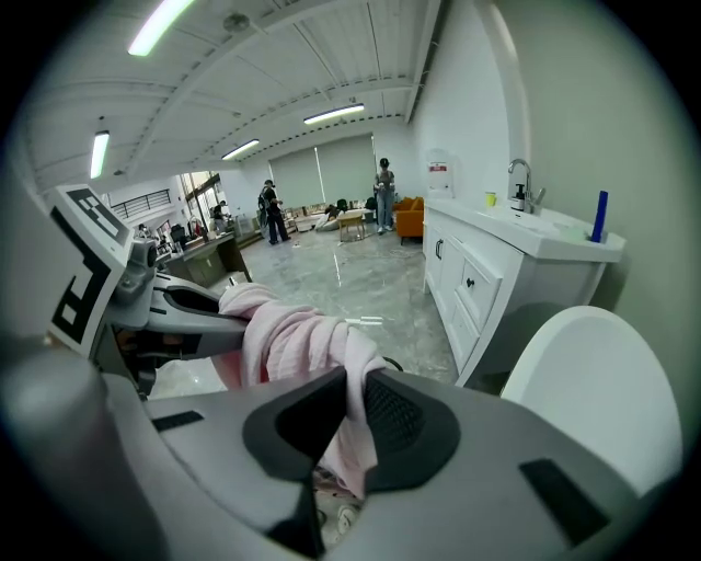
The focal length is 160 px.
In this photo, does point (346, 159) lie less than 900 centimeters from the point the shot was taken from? Yep
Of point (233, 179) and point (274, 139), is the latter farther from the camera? Nope
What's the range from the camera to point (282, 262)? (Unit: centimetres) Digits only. 281
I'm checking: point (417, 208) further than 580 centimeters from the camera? Nope
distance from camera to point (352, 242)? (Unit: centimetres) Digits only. 316
